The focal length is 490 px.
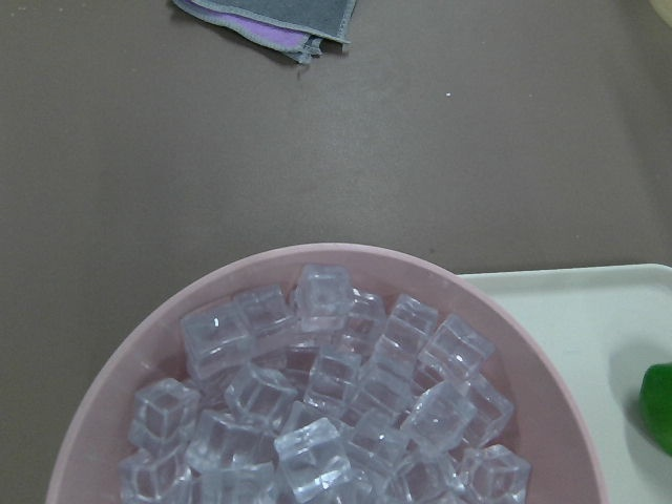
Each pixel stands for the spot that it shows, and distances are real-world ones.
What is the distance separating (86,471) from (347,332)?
115 mm

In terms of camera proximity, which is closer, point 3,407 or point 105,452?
point 105,452

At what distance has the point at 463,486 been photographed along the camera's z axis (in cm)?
21.2

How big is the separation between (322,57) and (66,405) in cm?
28.4

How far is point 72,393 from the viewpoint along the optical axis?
27.2 centimetres

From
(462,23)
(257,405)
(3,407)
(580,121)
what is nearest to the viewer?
(257,405)

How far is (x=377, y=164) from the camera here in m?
0.334

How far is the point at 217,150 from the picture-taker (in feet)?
1.079

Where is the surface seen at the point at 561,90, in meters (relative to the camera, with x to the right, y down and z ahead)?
(0.169, -0.120, 0.366)

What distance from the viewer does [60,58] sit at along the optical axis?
34.4 centimetres

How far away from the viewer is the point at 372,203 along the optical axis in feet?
1.063

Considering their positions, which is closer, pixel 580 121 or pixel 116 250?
pixel 116 250

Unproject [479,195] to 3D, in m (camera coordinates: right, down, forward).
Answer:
(0.097, -0.037, 0.331)

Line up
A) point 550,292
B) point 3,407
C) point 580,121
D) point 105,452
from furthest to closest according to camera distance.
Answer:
point 580,121
point 550,292
point 3,407
point 105,452

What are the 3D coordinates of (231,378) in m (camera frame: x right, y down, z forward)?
(-0.046, 0.056, 0.213)

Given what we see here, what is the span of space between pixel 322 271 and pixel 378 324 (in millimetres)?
37

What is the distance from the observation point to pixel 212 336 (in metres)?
0.201

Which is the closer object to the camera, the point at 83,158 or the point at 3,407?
the point at 3,407

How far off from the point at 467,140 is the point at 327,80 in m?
0.110

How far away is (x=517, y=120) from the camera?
1.161ft

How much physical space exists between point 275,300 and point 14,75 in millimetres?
275

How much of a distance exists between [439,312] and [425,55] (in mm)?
231

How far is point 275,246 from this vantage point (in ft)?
1.014
